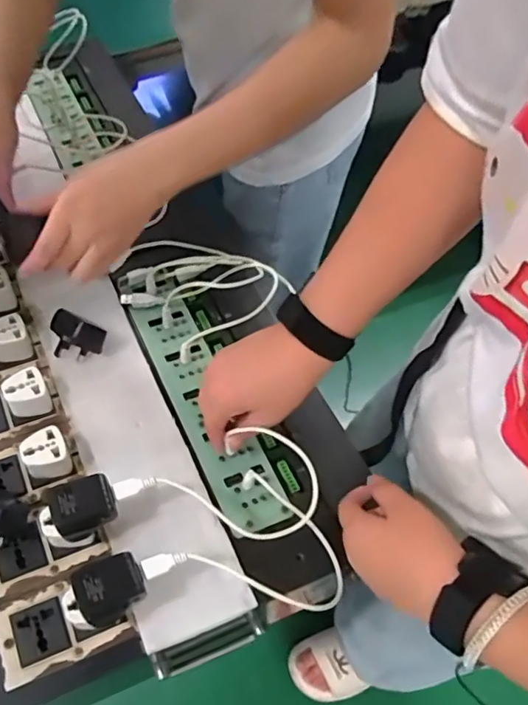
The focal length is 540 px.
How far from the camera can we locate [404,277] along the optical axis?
0.417 meters

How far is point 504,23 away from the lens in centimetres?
30.4

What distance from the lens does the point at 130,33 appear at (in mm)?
951

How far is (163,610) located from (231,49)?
579mm

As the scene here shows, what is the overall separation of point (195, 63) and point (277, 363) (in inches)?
17.31

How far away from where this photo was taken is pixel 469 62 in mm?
332

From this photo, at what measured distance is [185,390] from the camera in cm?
54.3

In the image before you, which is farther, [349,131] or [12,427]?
[349,131]

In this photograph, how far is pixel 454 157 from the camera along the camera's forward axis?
375 millimetres

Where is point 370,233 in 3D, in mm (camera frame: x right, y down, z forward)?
(69, -76, 400)

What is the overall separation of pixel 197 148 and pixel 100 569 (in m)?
0.334

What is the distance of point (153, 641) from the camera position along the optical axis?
1.260ft

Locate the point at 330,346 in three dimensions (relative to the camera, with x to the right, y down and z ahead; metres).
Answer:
(0.048, 0.000, 0.433)

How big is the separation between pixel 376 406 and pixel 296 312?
13.67 inches

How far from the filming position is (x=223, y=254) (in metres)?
0.627

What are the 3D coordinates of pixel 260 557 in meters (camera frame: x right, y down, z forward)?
(-0.005, 0.179, 0.450)

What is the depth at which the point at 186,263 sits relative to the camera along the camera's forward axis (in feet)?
2.040

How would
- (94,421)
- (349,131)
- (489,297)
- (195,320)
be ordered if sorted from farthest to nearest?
(349,131) → (195,320) → (94,421) → (489,297)

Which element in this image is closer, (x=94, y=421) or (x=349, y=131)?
(x=94, y=421)

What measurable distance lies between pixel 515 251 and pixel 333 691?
3.320ft

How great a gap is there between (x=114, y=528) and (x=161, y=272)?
0.961ft

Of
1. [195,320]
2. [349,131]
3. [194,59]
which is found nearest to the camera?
[195,320]

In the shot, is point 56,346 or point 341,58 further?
point 56,346
